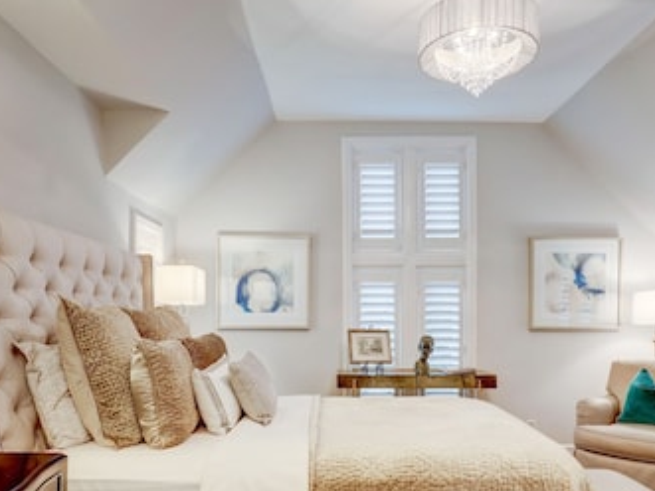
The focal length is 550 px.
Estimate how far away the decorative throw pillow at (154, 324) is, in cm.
269.8
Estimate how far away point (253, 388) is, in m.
2.432
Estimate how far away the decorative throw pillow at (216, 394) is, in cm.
222.3
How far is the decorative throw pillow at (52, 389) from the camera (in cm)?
202.5
